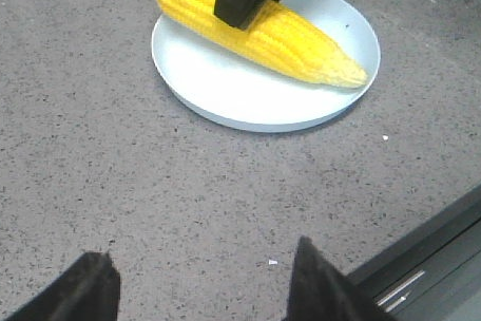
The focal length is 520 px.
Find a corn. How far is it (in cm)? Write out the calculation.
Position in the image: (282, 40)
Edges: (246, 57), (275, 2)
Size in the image = √((275 − 246)² + (57 − 2)²) = 62 px
Actual size ≈ 4.6 cm
Depth = focal length × actual size ÷ size in the image = 520 × 4.6 ÷ 62 = 38.6 cm
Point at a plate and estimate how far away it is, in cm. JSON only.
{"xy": [239, 94], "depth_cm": 40.4}
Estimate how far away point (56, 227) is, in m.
0.34
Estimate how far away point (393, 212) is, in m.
0.34
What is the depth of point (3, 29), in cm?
46.1
